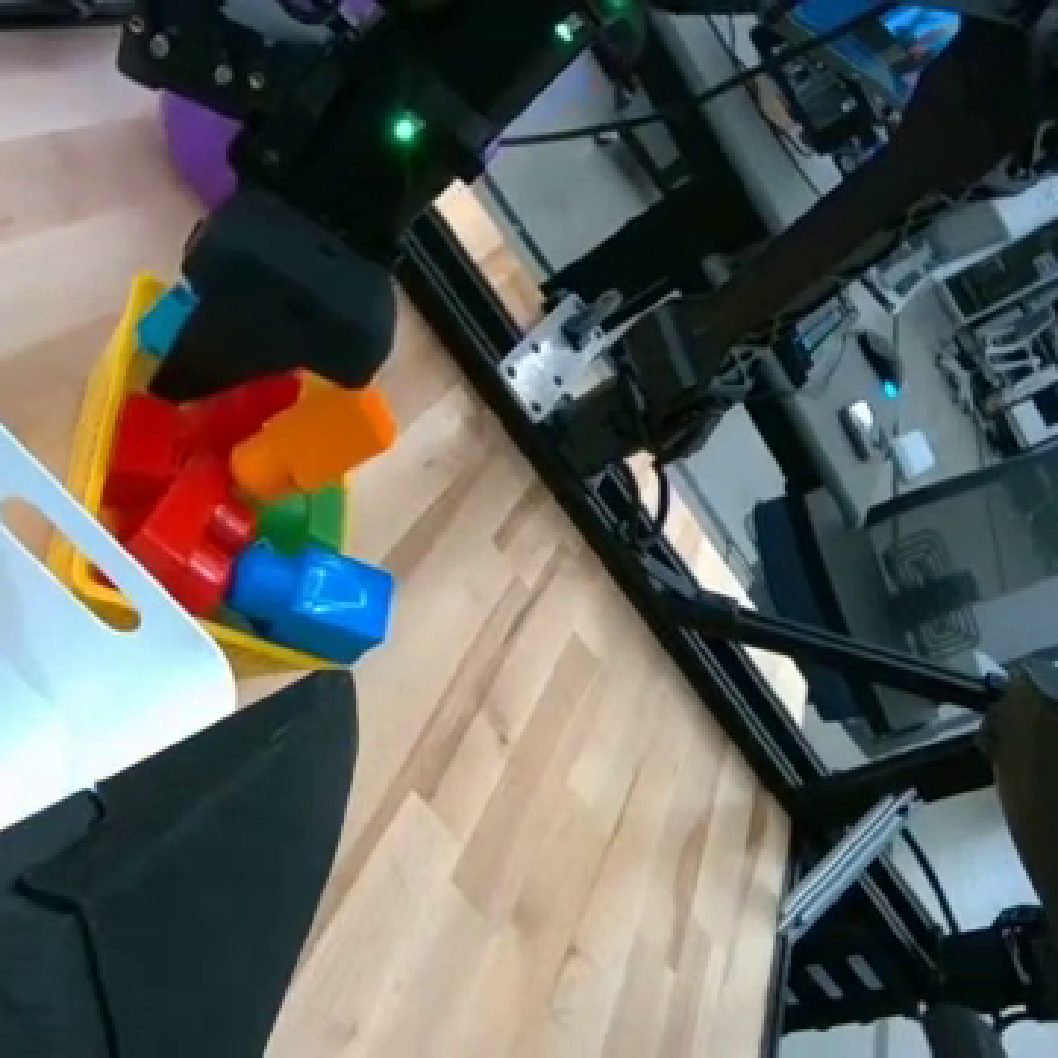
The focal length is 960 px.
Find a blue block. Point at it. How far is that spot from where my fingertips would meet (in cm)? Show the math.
Where the fingertips would meet: at (675, 704), depth ≈ 11.0 cm
Blue block: at (315, 598), depth ≈ 35.5 cm
Forward = object depth − fingertip depth = 35.5 − 11.0 = 24.5 cm
Right of the fingertips ≈ -11.1 cm
Down from the fingertips ≈ 0.3 cm
Distance = √(forward² + right² + down²) = √(24.5² + (-11.1)² + 0.3²) = 26.9 cm
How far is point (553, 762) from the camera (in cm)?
57.1
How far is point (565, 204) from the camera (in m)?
3.036
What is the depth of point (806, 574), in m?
1.982
